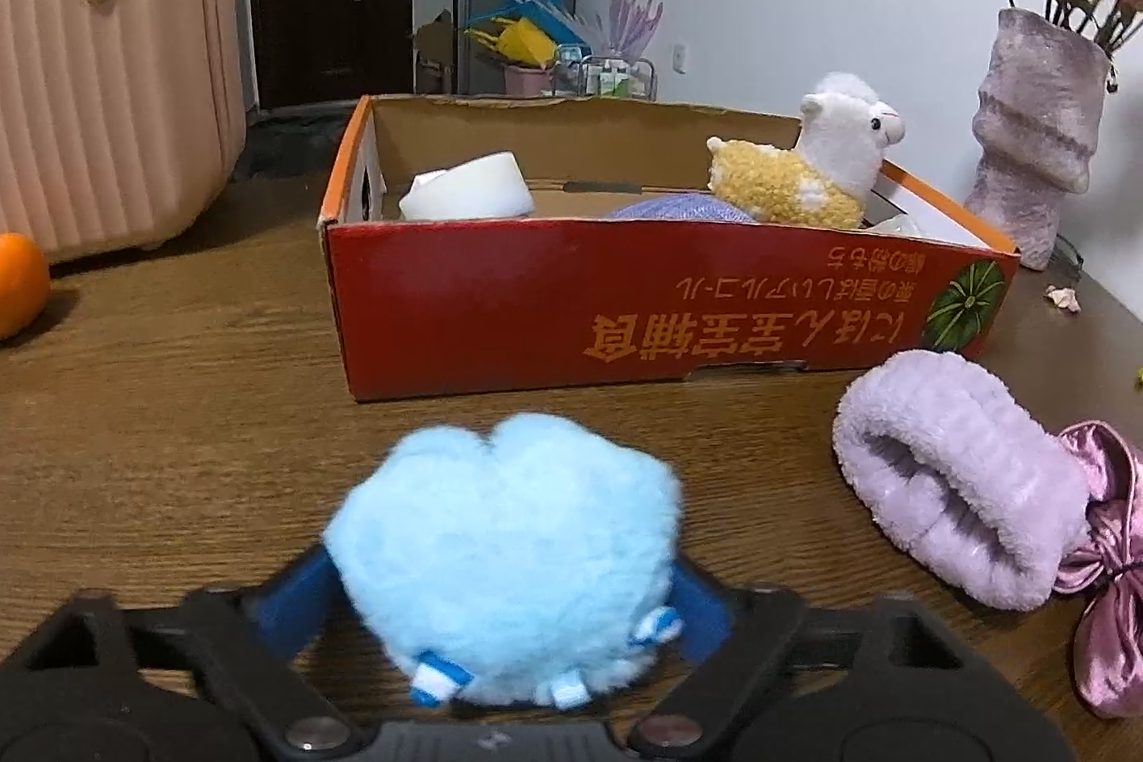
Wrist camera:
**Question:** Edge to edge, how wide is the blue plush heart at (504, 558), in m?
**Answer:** That'd be about 0.076 metres.

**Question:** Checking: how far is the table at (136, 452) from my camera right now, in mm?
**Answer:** 194 millimetres.

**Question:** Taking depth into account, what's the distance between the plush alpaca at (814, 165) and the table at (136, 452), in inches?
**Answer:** About 14.7 inches.

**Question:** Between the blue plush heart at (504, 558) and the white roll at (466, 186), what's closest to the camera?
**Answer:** That would be the blue plush heart.

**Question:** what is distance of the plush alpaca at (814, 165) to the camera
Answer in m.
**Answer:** It's 0.301 metres away.

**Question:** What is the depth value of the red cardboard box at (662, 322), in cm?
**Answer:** I'd say 20.9 centimetres.

